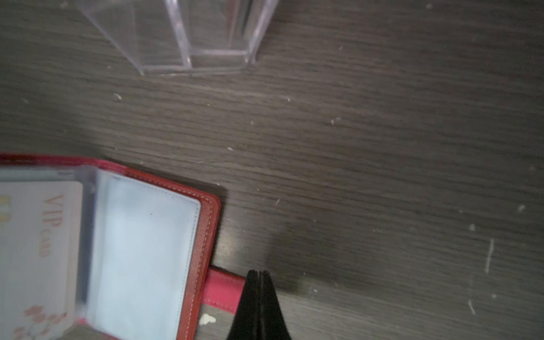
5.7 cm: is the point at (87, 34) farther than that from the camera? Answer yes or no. Yes
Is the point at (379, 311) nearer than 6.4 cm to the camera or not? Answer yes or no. No
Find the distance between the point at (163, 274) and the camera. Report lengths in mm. 106 mm
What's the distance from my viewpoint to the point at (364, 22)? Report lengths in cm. 9 cm
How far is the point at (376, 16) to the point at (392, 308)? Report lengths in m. 0.14 m
